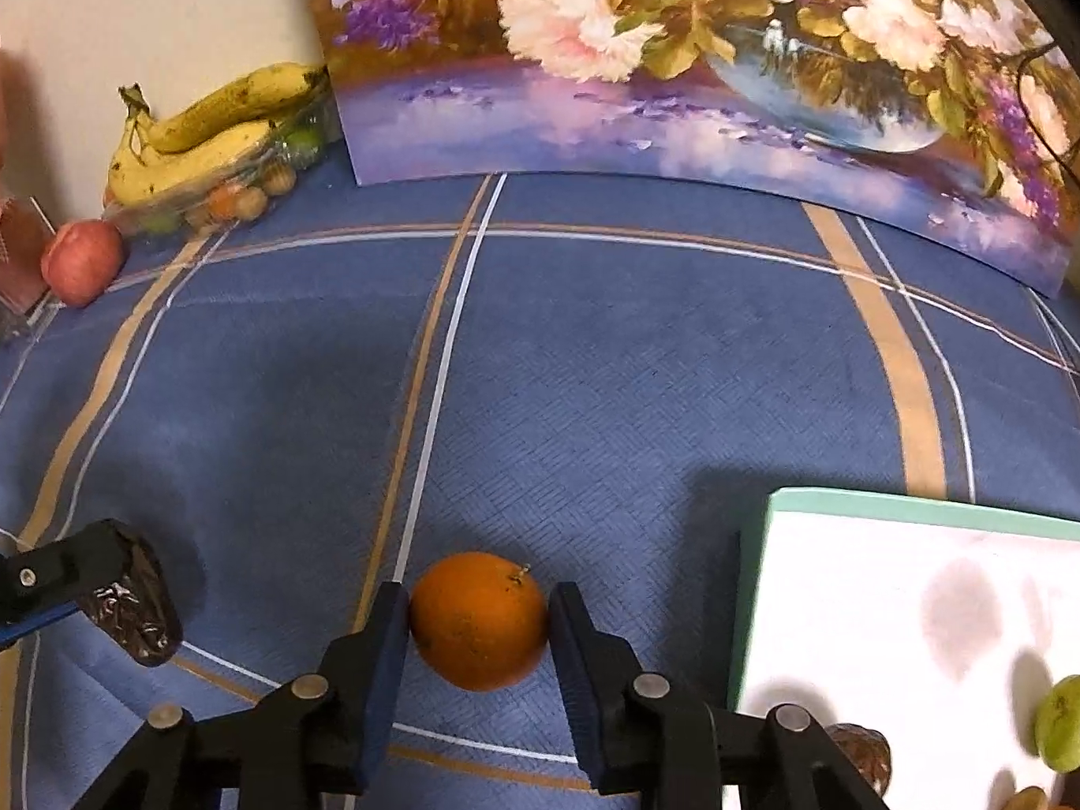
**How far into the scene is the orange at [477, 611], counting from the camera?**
Around 10.8 centimetres.

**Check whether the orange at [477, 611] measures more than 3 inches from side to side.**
No

